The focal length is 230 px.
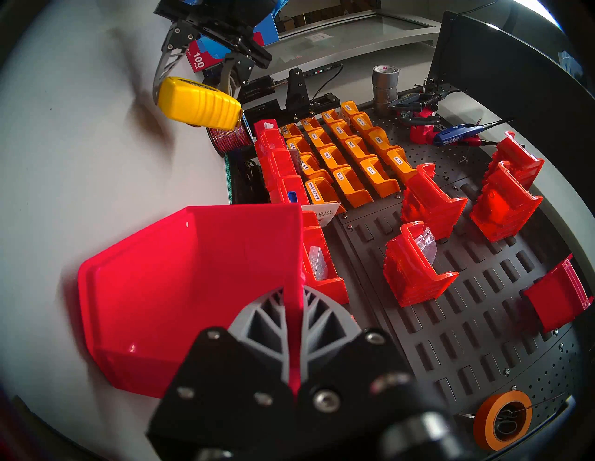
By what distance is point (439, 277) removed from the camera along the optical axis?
0.299 meters

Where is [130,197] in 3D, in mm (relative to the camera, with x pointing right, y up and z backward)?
(-135, 26, -175)

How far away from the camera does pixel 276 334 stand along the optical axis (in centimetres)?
8.0

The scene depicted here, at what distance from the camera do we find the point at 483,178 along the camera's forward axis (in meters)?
0.516

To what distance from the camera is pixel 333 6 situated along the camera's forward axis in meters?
3.422

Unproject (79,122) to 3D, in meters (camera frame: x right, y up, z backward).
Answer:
(-0.155, 0.077, -0.132)

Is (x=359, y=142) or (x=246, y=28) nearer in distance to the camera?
(x=246, y=28)

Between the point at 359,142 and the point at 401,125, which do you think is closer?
the point at 359,142

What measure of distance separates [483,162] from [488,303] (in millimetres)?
420

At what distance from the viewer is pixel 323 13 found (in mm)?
3514

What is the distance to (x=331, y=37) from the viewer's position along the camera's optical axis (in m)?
1.403

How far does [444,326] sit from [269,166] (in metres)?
0.477

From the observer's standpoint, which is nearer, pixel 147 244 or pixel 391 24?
pixel 147 244

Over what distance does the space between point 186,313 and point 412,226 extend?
34.4cm

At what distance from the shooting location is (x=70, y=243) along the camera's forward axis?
0.348 feet

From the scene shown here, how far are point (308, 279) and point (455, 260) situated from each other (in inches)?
14.02

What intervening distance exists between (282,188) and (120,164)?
0.293 metres

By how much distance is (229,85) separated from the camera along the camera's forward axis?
256 millimetres

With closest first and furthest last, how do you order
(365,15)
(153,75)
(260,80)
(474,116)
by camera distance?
1. (153,75)
2. (260,80)
3. (474,116)
4. (365,15)

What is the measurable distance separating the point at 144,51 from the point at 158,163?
0.196 m

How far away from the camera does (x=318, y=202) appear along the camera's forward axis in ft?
1.742

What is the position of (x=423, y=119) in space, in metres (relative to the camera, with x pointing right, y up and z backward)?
(0.332, 0.278, -0.532)

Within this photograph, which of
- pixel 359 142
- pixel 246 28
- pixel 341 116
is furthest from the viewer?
pixel 341 116
